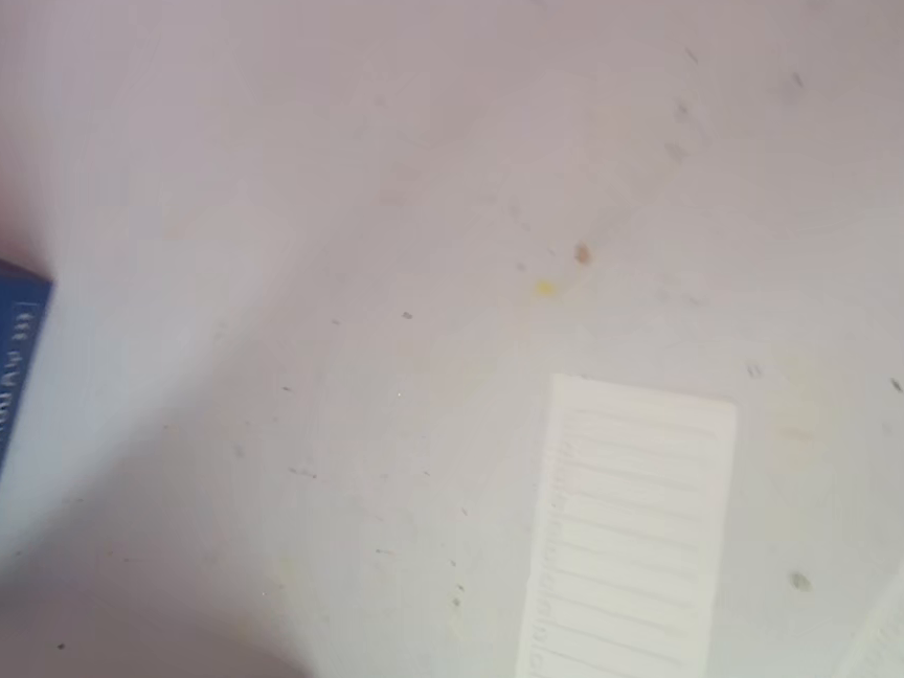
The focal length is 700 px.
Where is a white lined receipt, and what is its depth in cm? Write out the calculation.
Location: (639, 451)
Opposite edges: (530, 567), (715, 591)
Size in the image = sqrt((715 - 530)**2 + (591 - 567)**2) = 187 px
Real size ~ 7.2 cm
Distance = focal length * real size / size in the image = 700 * 7.2 / 187 = 27.0 cm
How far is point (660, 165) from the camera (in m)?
0.29
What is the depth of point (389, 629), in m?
0.31
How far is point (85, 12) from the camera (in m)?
0.42
